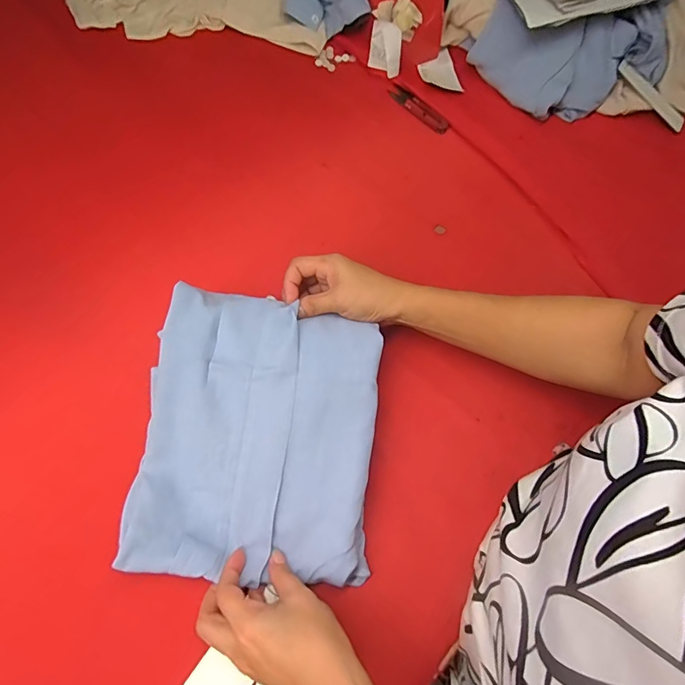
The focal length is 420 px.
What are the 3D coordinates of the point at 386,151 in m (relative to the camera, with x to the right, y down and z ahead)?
(0.056, -0.247, 0.544)

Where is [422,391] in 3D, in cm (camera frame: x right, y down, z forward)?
(8.3, 5.0, 43.4)

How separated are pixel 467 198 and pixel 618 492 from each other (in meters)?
0.39

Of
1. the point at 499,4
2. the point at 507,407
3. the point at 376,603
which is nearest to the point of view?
the point at 376,603

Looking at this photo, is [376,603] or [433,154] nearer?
[376,603]

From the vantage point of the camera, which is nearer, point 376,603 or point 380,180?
point 376,603

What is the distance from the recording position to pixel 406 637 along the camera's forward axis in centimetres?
36.3

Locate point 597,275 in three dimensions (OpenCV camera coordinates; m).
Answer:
(0.293, -0.077, 0.484)

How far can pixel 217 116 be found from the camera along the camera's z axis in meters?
0.57

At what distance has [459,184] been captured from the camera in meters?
0.52

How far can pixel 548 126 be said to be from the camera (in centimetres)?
55.8

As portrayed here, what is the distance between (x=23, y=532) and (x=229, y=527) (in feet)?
0.65

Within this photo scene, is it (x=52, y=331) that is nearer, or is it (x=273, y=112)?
(x=52, y=331)

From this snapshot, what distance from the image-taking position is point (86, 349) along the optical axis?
47.9 cm

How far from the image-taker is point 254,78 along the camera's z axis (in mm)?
593

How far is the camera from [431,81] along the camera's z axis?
58.9cm

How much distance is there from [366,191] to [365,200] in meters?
0.01

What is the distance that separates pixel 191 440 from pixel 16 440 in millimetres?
197

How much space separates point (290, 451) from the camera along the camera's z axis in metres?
0.38

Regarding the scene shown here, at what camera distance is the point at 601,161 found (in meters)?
0.56

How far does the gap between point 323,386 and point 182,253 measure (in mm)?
276

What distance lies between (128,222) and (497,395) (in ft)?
1.58

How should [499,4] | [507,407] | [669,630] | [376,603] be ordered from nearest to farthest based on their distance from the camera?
[669,630], [376,603], [507,407], [499,4]
